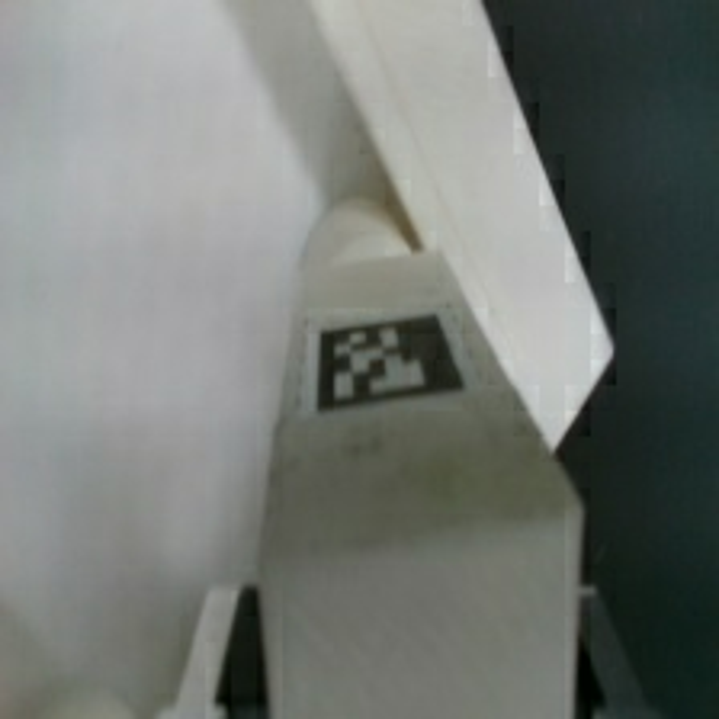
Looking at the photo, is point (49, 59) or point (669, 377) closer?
point (49, 59)

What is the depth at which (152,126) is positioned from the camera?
0.129 metres

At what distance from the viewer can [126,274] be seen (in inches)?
5.30

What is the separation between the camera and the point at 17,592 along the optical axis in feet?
0.476

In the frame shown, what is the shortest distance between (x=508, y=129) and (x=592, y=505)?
0.314 ft

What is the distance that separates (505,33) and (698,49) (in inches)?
2.44

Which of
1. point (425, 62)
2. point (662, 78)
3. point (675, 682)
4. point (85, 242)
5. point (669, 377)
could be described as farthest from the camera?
point (675, 682)

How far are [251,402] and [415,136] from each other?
0.066 m

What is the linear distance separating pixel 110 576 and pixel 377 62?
0.370 feet

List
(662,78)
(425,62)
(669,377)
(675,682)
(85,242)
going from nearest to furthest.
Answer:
(425,62) < (85,242) < (662,78) < (669,377) < (675,682)

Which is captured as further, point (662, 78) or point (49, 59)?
point (662, 78)

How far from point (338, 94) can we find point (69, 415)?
0.088 meters

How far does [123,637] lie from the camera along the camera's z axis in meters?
0.154

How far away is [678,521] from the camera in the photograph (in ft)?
0.606

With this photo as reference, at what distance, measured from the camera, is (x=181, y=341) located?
0.460ft

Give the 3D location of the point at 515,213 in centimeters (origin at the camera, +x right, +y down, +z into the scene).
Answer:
(3.6, -1.9, 12.1)

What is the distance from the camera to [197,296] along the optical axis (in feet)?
0.455

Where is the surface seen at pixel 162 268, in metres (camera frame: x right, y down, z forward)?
(-0.054, -0.013, 0.136)

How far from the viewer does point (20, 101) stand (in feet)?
0.402

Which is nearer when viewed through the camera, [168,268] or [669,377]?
[168,268]

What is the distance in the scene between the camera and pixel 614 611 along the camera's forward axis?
18.7 centimetres

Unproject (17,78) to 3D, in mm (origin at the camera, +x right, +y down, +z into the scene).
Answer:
(-83, -37, 121)
